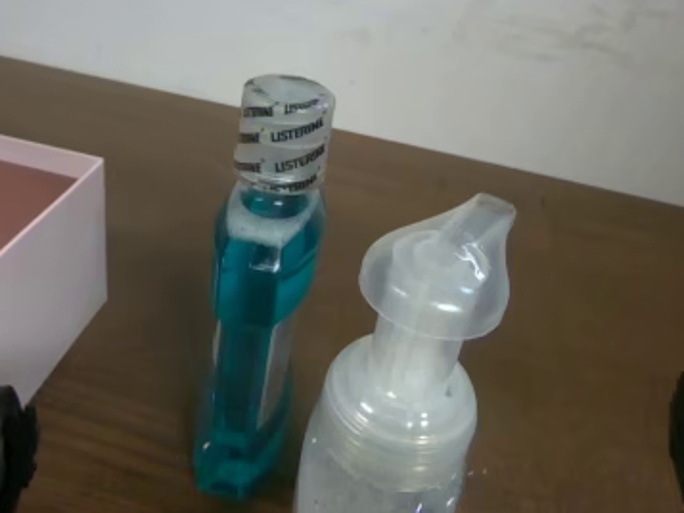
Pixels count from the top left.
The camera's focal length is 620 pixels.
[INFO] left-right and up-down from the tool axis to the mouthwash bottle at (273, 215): left 1.8 cm and down 2.3 cm
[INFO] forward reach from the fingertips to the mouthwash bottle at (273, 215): 11.5 cm
